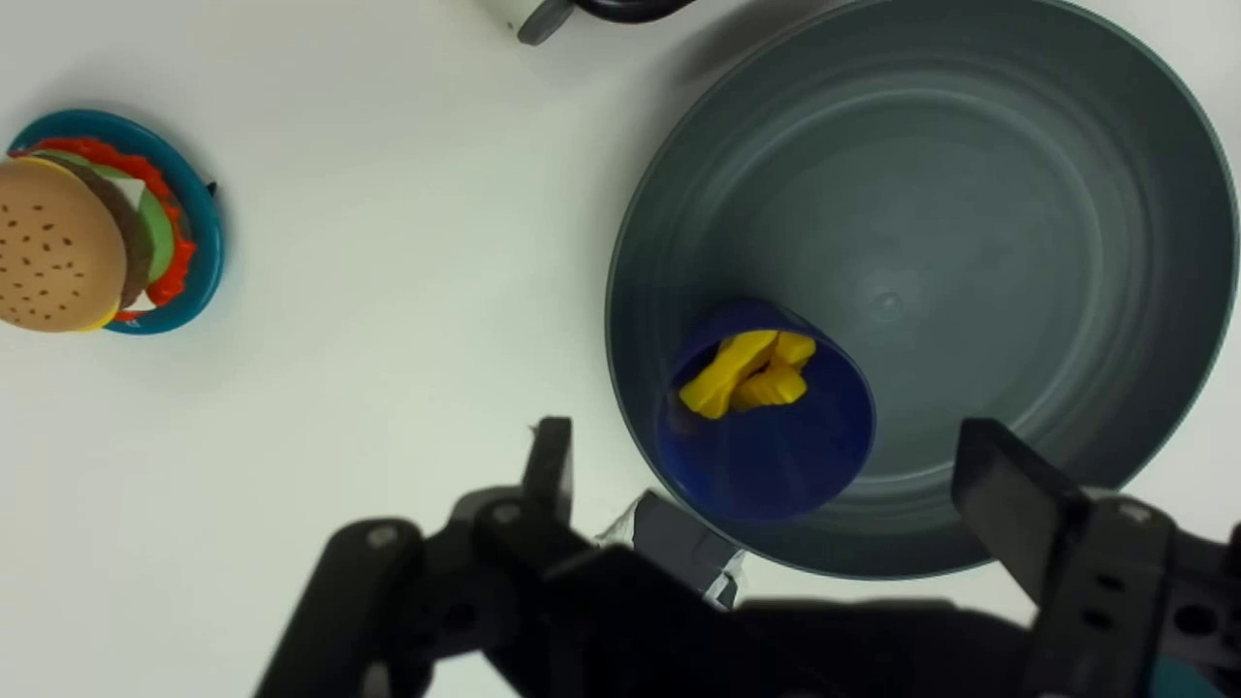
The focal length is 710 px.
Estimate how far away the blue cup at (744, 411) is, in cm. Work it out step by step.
Physical size: about 8.5 cm
Opposite edges: (672, 377), (861, 467)
Apparent size = sqrt((861 - 672)^2 + (467 - 377)^2) = 209 px
Distance = focal length * physical size / apparent size = 710 * 8.5 / 209 = 28.9 cm
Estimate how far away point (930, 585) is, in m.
0.382
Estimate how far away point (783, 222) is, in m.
0.307
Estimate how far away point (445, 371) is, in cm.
34.1
